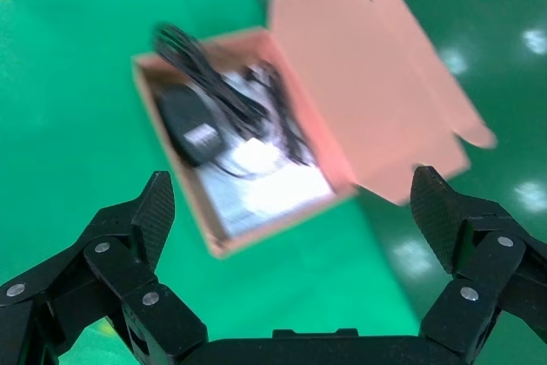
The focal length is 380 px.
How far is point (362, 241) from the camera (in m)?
0.50
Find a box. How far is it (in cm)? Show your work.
Position in the image: (383, 111)
Edges: (269, 13), (352, 195)
Apparent size = √((352 − 269)² + (195 − 13)²) = 200 px
Real size ≈ 27.0 cm
Distance from the camera = focal length × real size ÷ apparent size = 380 × 27.0 ÷ 200 = 51.3 cm
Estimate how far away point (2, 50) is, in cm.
44.9
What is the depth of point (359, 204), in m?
0.52
